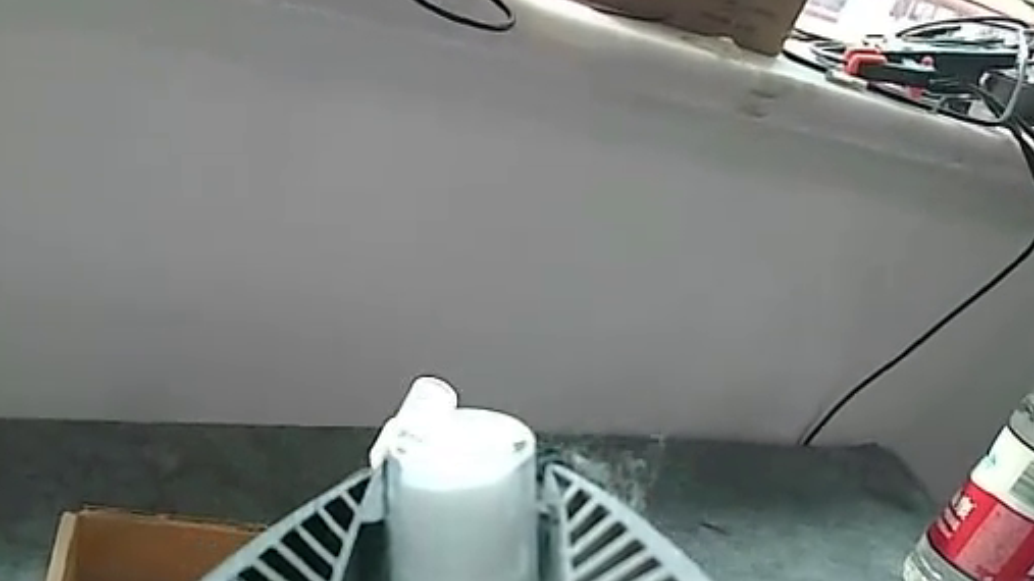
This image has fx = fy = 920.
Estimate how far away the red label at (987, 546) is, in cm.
57.1
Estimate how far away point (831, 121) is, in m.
0.538
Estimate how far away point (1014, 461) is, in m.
0.542
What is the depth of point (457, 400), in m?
0.589
